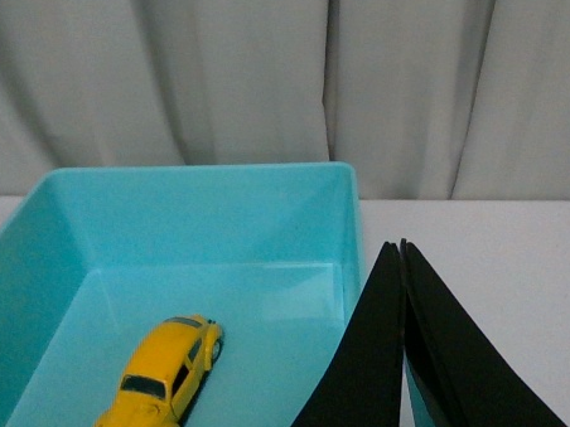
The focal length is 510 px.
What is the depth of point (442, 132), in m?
0.474
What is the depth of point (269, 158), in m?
0.478
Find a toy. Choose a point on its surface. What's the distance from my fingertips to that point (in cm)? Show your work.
Where the fingertips would meet: at (388, 245), depth ≈ 10.2 cm
Toy: at (172, 359), depth ≈ 31.4 cm
Forward = object depth − fingertip depth = 31.4 − 10.2 = 21.2 cm
Right of the fingertips ≈ -11.7 cm
Down from the fingertips ≈ 11.7 cm
Distance = √(forward² + right² + down²) = √(21.2² + (-11.7)² + 11.7²) = 26.9 cm
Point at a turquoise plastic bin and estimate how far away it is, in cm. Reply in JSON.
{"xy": [110, 251], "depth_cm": 42.2}
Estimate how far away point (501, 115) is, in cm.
45.5
